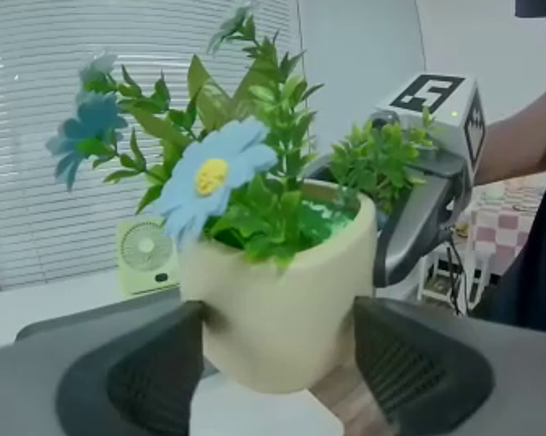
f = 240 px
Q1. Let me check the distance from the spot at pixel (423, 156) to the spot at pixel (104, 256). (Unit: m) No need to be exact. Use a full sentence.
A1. The vector from the spot at pixel (423, 156) to the spot at pixel (104, 256) has a length of 0.71 meters.

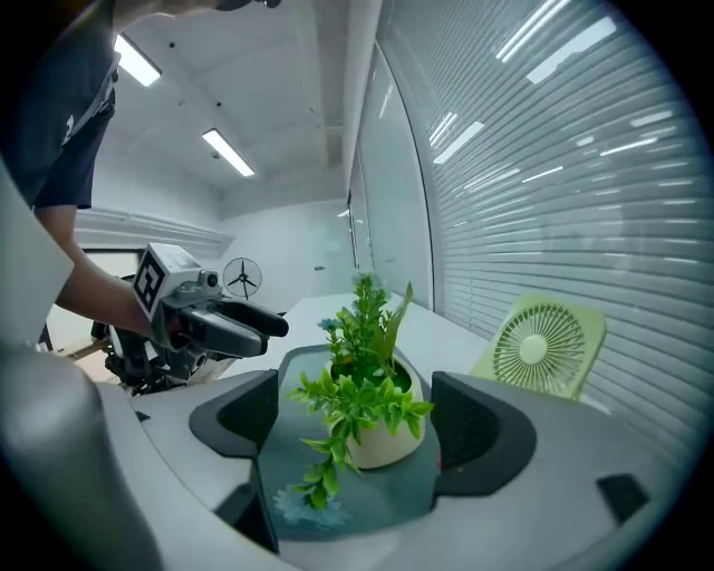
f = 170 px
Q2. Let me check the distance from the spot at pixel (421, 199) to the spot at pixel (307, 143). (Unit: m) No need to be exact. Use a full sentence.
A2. The vector from the spot at pixel (421, 199) to the spot at pixel (307, 143) has a length of 2.89 meters.

